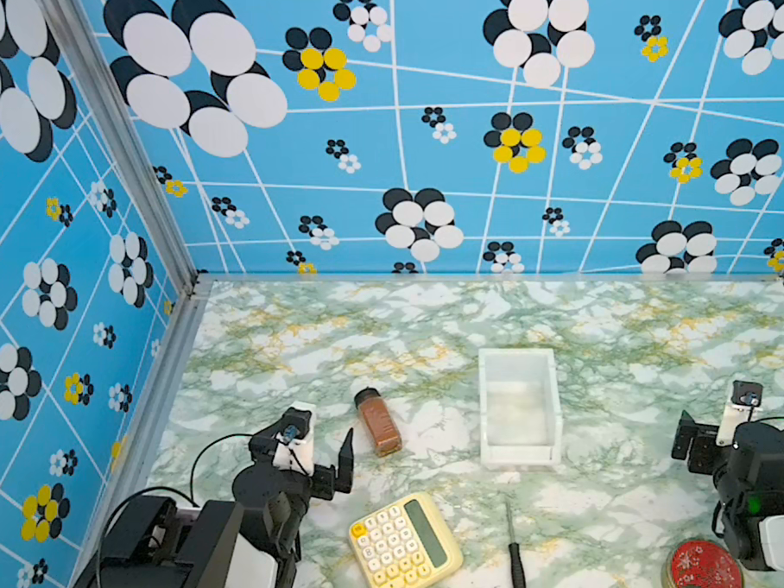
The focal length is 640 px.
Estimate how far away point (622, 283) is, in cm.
121.6
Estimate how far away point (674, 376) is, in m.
1.08
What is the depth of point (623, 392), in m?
1.06
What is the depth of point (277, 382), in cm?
107.8
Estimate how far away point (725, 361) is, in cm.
110.3
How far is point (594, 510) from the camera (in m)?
0.93
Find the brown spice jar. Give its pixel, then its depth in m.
(382, 426), 0.974 m
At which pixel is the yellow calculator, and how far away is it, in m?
(407, 547), 0.869 m
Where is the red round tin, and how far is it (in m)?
(701, 579), 0.830 m
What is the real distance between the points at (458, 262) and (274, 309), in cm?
36.1
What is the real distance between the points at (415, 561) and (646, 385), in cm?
48.5
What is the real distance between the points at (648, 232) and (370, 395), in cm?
60.2
